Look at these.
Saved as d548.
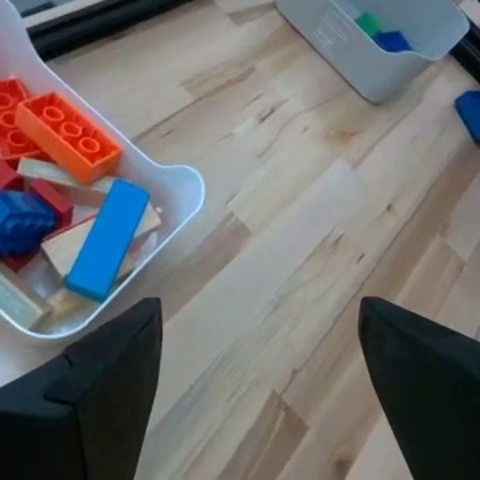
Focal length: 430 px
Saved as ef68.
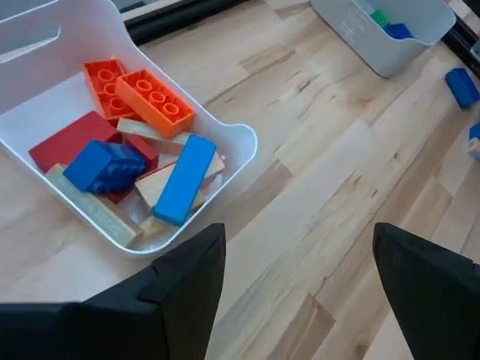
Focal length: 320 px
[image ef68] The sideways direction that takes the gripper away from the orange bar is right.
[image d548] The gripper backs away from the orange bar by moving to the right.
